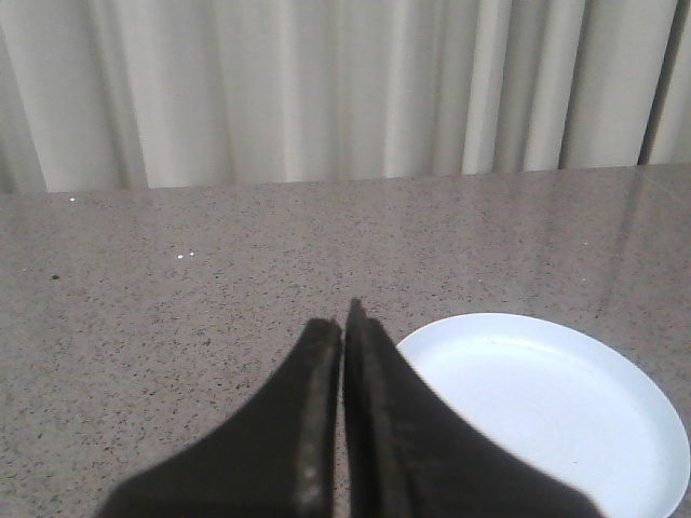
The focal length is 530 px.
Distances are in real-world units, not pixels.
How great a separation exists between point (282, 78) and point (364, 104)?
0.361 ft

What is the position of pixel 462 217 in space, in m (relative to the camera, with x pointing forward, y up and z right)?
(0.607, 0.020, 0.133)

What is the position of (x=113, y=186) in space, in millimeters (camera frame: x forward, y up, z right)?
(710, 65, -309)

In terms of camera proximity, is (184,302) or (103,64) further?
(103,64)

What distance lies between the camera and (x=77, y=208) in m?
0.645

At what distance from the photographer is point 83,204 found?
65.5 cm

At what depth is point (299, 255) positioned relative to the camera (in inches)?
21.20

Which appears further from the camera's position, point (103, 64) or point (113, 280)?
point (103, 64)

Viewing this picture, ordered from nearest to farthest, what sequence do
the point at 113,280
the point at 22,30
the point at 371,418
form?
1. the point at 371,418
2. the point at 113,280
3. the point at 22,30

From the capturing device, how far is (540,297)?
468 mm

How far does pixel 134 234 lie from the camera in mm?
585

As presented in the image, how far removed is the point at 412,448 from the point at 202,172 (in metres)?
0.672

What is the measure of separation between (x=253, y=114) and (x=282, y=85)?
5.7 centimetres

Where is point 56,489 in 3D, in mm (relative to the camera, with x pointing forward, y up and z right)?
(309, -148, -168)

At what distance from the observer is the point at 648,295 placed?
0.466m

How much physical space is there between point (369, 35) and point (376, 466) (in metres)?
0.634

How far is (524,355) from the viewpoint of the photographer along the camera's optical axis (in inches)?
15.75

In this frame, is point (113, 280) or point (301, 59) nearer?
point (113, 280)

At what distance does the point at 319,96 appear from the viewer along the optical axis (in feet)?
2.199

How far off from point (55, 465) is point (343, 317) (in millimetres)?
224

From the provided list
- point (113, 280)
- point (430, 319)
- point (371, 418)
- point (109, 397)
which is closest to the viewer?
point (371, 418)

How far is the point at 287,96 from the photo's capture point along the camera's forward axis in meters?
0.661

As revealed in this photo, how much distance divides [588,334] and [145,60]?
54.9cm
